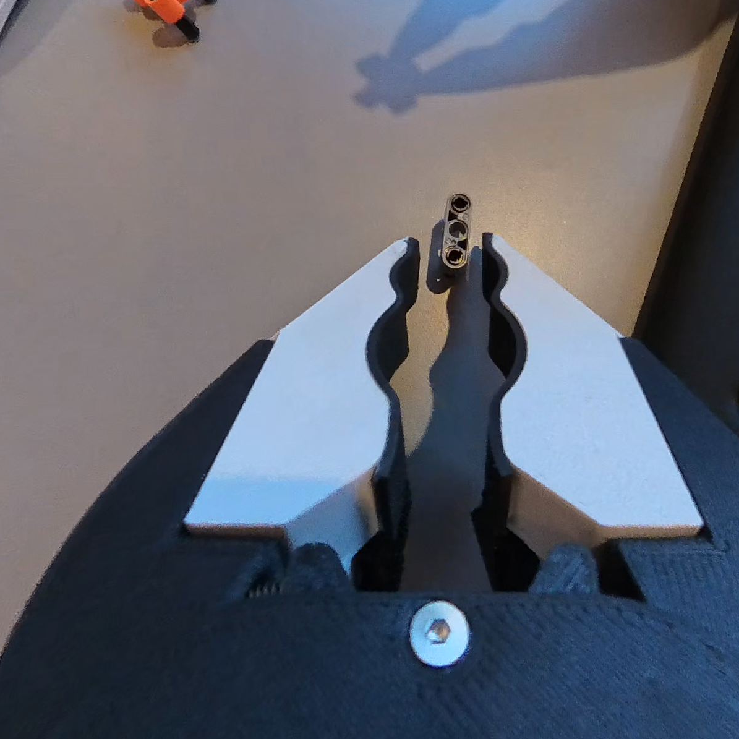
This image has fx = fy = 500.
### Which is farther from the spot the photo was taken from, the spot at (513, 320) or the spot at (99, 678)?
The farther one is the spot at (513, 320).

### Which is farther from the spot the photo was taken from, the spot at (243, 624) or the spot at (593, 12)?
The farther one is the spot at (593, 12).

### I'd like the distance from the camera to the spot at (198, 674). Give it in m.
Approximately 0.056 m.

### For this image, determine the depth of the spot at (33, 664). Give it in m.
Approximately 0.064 m.

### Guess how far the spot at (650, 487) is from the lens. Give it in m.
It's roughly 0.066 m from the lens.

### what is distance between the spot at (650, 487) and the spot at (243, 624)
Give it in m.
Somewhere around 0.052 m.

